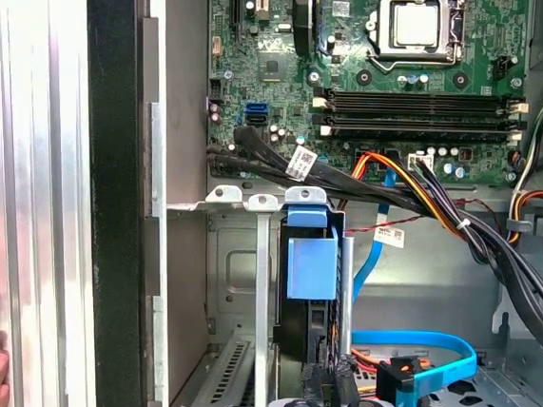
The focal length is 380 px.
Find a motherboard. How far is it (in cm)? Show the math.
Position in the image: (343, 78)
Opposite edges: (208, 89), (523, 92)
Size in the image = √((523 − 208)² + (92 − 89)²) = 315 px
Real size ≈ 24.2 cm
Depth = focal length × real size ÷ size in the image = 380 × 24.2 ÷ 315 = 29.2 cm
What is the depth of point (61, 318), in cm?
32.8
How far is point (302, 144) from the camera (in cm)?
29.1
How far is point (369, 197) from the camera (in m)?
0.24
